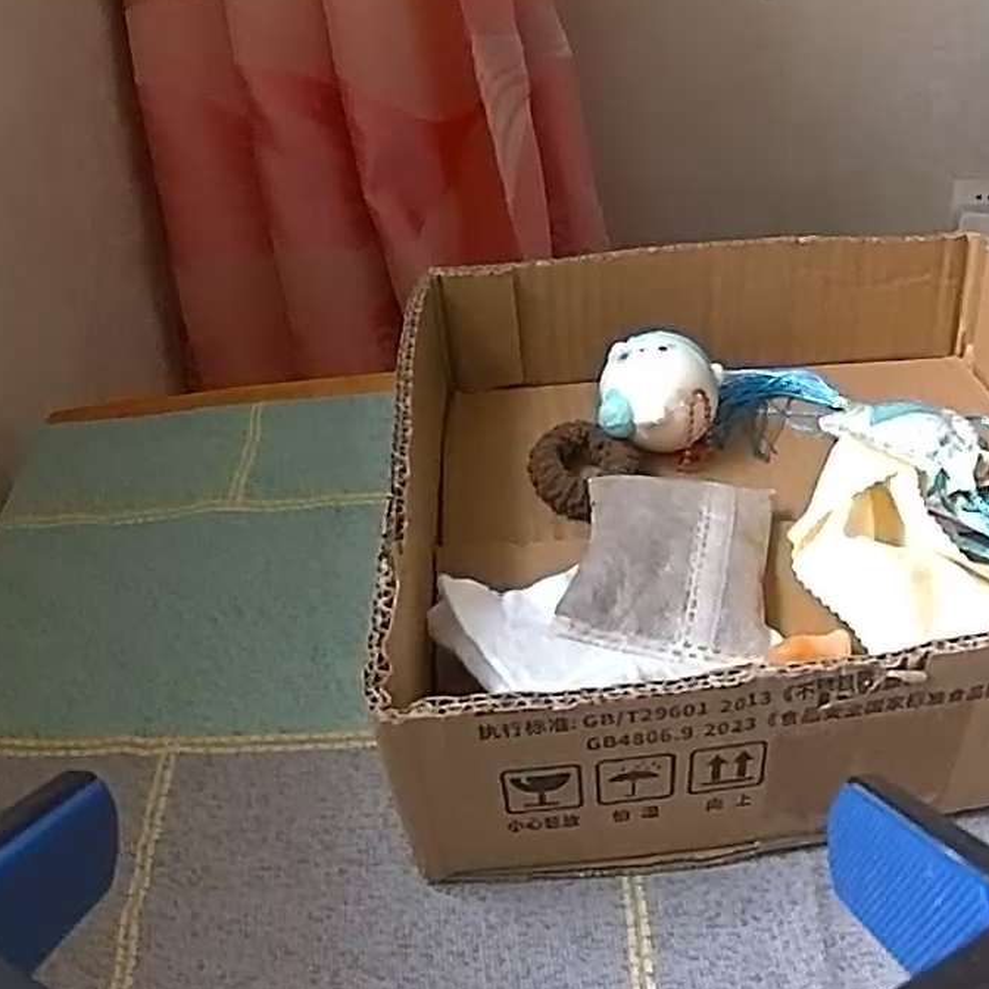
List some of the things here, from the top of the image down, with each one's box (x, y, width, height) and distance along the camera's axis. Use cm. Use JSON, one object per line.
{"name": "blue and white plush toy", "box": [598, 330, 251, 123], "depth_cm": 40.2}
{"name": "brown rope ring", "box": [528, 421, 120, 101], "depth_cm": 42.4}
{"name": "grey mesh pouch", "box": [556, 475, 217, 184], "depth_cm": 34.8}

